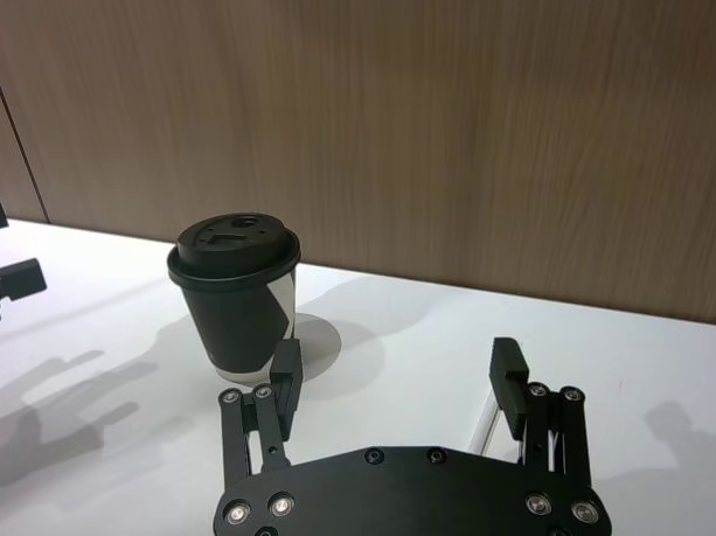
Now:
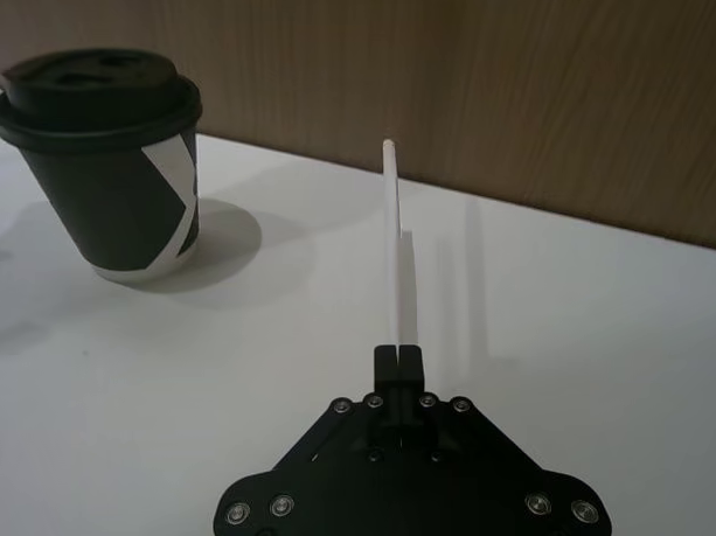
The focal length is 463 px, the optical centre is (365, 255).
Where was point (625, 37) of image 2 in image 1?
[608, 170]
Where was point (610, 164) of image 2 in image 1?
[617, 262]
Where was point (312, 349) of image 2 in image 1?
[390, 427]
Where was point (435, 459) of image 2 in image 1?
on the gripper
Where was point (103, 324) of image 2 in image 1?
hidden
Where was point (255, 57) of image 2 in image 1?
[324, 201]
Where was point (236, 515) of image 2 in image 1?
on the gripper
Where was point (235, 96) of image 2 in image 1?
[308, 230]
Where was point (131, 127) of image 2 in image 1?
[260, 271]
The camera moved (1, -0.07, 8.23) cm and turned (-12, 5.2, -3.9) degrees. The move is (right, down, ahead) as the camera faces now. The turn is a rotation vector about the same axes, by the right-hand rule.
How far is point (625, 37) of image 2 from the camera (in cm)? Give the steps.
Same point in image 1: (608, 170)
Lens distortion: small
Without the rotation = (608, 170) rotated by (12, -5.2, 3.9) degrees = (577, 87)
Parallax in y = 87 - 37 = 50 px
Pixels from centre = 87 - 255 = -168 px
Depth = (focal length × move down - pixels from centre × move ahead) / parallax = (463 × (-0.07) - (-168) × 8.23) / 50 = (-32.41 - (-1382.64)) / 50 = 1350.23 / 50 = 27.0 cm
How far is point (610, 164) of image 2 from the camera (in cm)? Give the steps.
Same point in image 1: (617, 262)
Lens distortion: small
Without the rotation = (617, 262) rotated by (12, -5.2, 3.9) degrees = (570, 181)
Parallax in x = 570 - 610 = -40 px
Pixels from centre = 570 - 365 = 205 px
Depth = (focal length × move right - pixels from centre × move ahead) / parallax = (463 × 1 - 205 × 8.23) / (-40) = (463 - 1687.15) / (-40) = -1224.15 / (-40) = 30.6 cm
